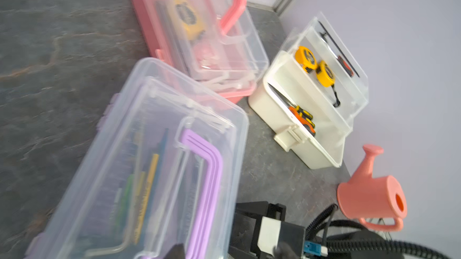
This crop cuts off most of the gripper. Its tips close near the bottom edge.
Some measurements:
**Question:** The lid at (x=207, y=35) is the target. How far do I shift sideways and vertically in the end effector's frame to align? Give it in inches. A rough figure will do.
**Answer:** You'd move 1 in left and 4 in up.

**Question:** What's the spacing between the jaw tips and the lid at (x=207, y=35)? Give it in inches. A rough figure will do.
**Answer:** 10 in away.

